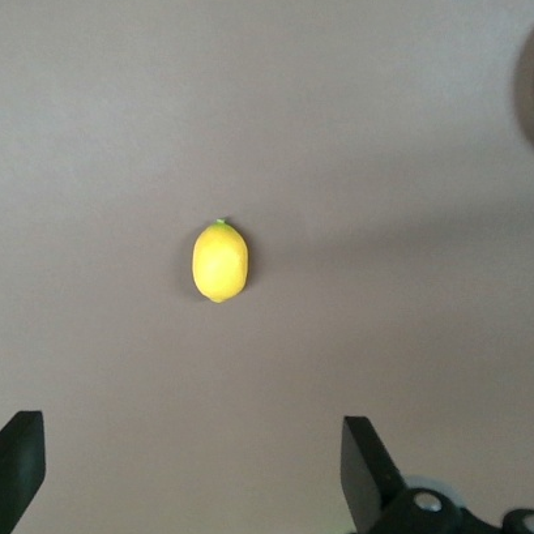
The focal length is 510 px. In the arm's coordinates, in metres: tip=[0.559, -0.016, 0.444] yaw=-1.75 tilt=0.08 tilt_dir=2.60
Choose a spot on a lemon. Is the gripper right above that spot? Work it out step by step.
Lemon: at (219, 251)
Spot straight below the gripper: (226, 249)
Gap right in the image ≈ -0.007 m
Gap up in the image ≈ -0.001 m
Image right, in the arm's axes = (cos(yaw), sin(yaw)) = (cos(-1.75), sin(-1.75)) = (-0.178, -0.984)
Image up, in the arm's axes = (-sin(yaw), cos(yaw)) = (0.984, -0.178)
Move = gap right × image right + gap up × image up = -0.007 × (-0.178, -0.984) + (-0.001) × (0.984, -0.178) = (0.000, 0.007) m
New position = tip + move = (0.559, -0.016) + (0.000, 0.007) = (0.559, -0.009) m
Length of the move = √(0.000² + 0.007²) = 0.007 m
Lined up (within 0.02 m)? 0.007 < 0.02, so yes
